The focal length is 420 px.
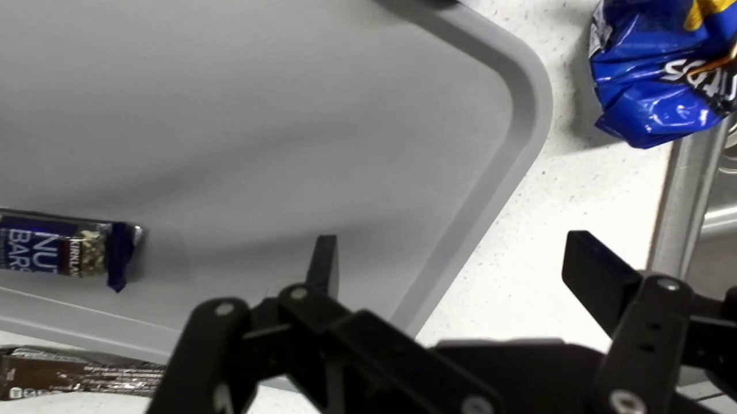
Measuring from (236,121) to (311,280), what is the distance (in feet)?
0.54

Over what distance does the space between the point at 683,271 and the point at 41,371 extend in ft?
1.70

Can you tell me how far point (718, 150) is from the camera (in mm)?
325

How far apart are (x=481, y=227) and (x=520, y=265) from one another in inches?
2.74

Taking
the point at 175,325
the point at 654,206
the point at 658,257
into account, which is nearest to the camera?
the point at 175,325

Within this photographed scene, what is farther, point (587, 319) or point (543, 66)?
point (587, 319)

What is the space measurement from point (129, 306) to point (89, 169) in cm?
10.5

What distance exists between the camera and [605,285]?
13.0 cm

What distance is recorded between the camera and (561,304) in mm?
371

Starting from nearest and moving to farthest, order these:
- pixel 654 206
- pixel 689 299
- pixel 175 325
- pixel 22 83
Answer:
pixel 689 299 < pixel 22 83 < pixel 175 325 < pixel 654 206

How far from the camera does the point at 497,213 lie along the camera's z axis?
0.30m

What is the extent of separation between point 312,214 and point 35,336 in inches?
7.91

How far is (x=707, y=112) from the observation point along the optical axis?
0.24 m

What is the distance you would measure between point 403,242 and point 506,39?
0.15 metres

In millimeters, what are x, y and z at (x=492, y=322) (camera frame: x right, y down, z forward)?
(105, 106, 369)

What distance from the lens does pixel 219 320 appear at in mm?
101

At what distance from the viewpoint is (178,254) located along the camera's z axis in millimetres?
288

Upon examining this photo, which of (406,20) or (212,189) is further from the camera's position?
(212,189)

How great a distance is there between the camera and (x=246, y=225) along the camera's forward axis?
287mm

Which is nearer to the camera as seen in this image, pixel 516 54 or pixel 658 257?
pixel 516 54

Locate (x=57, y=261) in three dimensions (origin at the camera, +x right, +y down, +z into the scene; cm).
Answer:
(-19.1, 3.6, 25.5)

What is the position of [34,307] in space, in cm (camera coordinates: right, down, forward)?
(-22.8, 7.1, 28.3)

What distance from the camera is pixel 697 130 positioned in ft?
0.81
